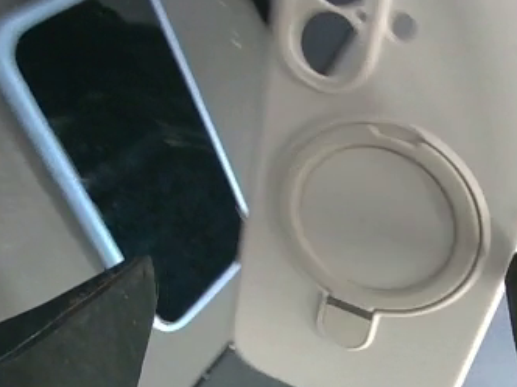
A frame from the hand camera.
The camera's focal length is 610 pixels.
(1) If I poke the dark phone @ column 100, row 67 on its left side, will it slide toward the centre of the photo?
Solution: yes
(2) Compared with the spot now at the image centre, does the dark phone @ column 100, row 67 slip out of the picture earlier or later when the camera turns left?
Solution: later
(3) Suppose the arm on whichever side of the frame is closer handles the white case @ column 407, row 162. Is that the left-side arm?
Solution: no
